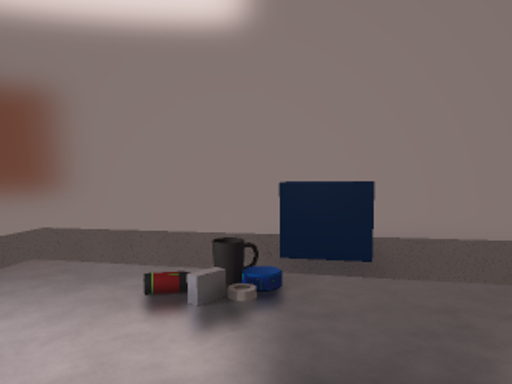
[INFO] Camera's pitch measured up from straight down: 87 deg
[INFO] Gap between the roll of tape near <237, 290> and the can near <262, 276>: 0.012 m
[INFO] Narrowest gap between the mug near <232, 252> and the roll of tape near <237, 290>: 0.065 m
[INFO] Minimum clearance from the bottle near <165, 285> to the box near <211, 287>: 0.027 m
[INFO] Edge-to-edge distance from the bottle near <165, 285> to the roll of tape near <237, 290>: 0.057 m
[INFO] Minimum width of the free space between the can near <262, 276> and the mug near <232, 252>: 0.012 m
